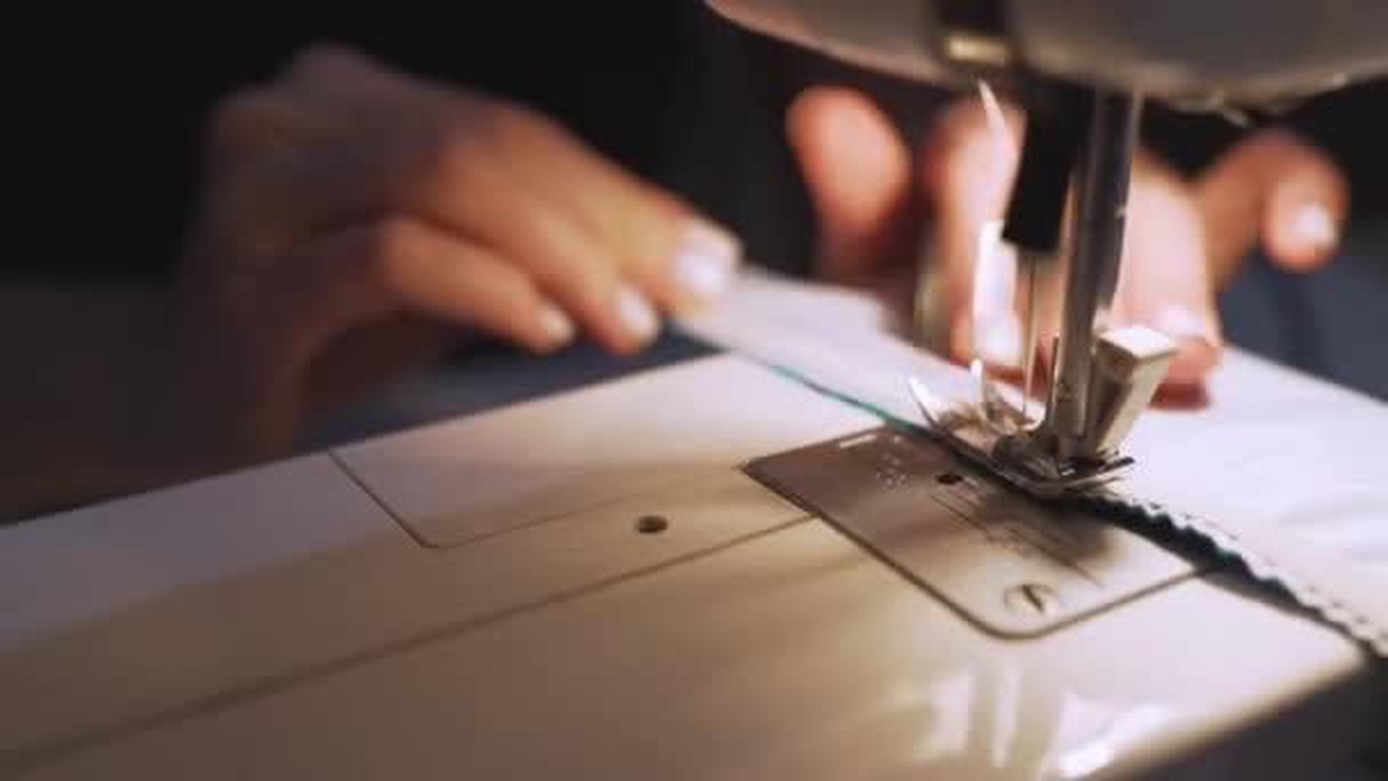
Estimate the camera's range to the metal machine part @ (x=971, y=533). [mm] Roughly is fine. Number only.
326
